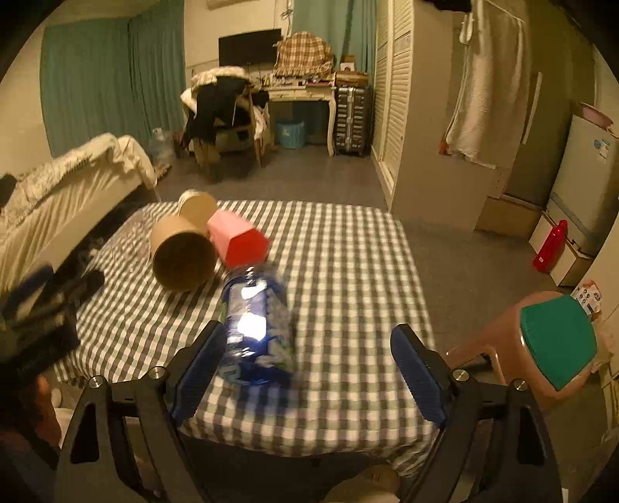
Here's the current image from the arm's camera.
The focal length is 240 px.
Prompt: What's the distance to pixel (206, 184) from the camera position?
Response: 70.6 inches

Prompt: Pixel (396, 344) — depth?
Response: 3.9 inches

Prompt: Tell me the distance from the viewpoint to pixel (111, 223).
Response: 51.3 inches

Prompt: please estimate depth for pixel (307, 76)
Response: 72.8 inches

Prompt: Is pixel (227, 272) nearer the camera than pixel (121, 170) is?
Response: Yep

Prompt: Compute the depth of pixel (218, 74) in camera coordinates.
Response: 47.2 inches

